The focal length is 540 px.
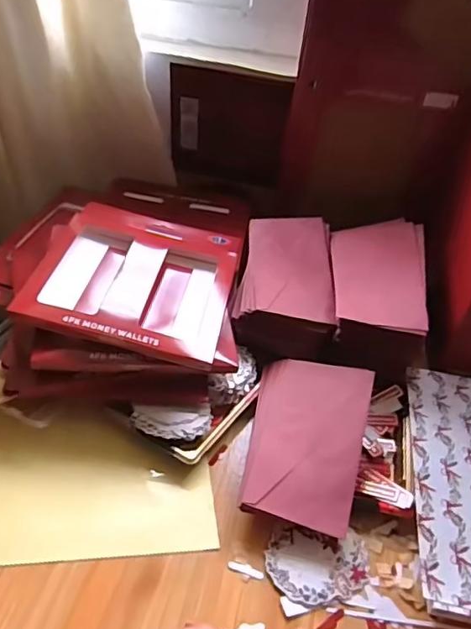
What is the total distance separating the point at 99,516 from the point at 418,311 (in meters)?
0.38

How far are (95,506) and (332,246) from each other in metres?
0.41

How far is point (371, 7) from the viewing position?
62.0 centimetres

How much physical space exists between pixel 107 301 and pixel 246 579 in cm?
28.6

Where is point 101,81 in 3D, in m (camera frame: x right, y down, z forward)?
(-0.185, -0.318, 0.755)

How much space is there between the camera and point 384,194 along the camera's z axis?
733 millimetres

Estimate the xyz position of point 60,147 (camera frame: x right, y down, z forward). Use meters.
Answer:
(-0.262, -0.248, 0.816)

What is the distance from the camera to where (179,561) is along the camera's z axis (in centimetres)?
43.7

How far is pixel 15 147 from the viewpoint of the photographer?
797 millimetres

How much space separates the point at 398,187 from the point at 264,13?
0.954 feet

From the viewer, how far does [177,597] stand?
1.364ft

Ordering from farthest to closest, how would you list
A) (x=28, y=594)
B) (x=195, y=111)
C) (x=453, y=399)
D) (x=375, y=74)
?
(x=195, y=111) > (x=375, y=74) > (x=453, y=399) > (x=28, y=594)

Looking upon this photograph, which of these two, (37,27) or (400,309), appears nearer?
(400,309)

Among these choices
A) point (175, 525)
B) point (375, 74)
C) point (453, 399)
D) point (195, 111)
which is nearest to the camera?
point (175, 525)

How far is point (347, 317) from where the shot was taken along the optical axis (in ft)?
1.88

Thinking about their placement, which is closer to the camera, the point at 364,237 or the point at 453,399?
the point at 453,399

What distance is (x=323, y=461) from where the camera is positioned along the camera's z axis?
49.1 cm

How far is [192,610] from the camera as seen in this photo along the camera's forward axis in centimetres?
41.0

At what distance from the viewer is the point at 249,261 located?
0.66 m

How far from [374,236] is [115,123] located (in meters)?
0.41

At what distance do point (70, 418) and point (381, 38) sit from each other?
21.18 inches

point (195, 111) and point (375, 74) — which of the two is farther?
point (195, 111)

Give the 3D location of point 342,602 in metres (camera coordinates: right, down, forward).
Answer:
(0.085, 0.231, 0.427)
